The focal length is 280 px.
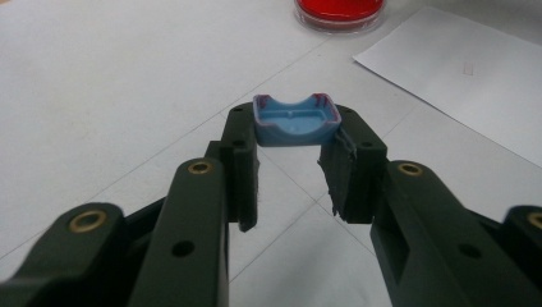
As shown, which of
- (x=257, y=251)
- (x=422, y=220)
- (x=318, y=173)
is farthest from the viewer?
(x=318, y=173)

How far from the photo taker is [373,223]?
0.09m

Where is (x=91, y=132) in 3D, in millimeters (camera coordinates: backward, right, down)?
(-190, -123, -14)

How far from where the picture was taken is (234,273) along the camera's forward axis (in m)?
0.14

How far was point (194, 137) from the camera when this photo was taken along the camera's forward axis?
182mm

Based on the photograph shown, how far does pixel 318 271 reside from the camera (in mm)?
133

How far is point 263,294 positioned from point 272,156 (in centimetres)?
7.7

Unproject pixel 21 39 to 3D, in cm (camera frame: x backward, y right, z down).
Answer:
(-25.6, -23.1, -10.6)

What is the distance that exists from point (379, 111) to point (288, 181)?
0.264ft

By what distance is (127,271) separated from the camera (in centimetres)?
6.4

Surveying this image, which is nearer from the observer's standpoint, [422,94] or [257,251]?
[257,251]

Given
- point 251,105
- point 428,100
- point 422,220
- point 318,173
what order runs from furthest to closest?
1. point 428,100
2. point 318,173
3. point 251,105
4. point 422,220

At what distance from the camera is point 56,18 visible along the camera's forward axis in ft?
0.89

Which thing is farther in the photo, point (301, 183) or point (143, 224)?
point (301, 183)

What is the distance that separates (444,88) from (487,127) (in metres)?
0.04

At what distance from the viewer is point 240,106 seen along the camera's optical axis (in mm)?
117

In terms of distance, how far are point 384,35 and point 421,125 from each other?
0.10 metres

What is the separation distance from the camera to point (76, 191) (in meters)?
0.17

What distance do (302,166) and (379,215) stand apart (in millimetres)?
85

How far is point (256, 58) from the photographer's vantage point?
223 mm

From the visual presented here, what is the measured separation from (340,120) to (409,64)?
14.4cm

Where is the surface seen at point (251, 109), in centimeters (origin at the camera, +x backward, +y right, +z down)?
(-11.4, -0.8, -1.8)

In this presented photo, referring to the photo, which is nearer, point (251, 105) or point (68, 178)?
point (251, 105)
